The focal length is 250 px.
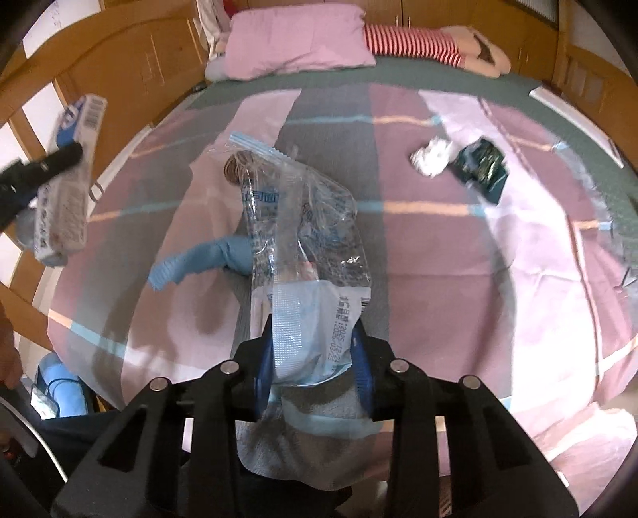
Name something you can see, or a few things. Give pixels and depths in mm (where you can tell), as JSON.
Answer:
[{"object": "twisted blue wrapper", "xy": [198, 258], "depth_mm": 171}, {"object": "dark green wrapper", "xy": [481, 167], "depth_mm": 220}, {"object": "clear plastic bag", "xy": [302, 240]}, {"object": "crumpled white tissue", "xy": [433, 154], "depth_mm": 255}]

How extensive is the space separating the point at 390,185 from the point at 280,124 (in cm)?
23.7

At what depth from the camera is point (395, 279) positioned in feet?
0.660

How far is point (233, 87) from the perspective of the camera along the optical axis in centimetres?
59.8

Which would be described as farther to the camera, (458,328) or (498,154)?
(498,154)

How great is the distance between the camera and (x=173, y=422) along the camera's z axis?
0.053 m

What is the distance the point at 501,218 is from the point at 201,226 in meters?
0.347

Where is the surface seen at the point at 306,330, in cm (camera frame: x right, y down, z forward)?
(-0.4, 2.9, 9.6)

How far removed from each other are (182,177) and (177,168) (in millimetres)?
40

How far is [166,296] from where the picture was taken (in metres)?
0.217

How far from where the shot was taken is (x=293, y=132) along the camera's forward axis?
35.6cm

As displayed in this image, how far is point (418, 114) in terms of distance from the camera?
0.357 metres

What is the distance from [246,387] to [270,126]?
41.8 centimetres

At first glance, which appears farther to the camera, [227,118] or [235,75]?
[235,75]

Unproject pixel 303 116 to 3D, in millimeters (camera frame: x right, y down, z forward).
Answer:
(-24, -255, 387)

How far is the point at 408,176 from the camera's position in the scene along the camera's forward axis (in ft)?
0.883

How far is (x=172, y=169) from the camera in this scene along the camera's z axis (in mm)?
352

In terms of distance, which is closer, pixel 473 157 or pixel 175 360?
pixel 175 360
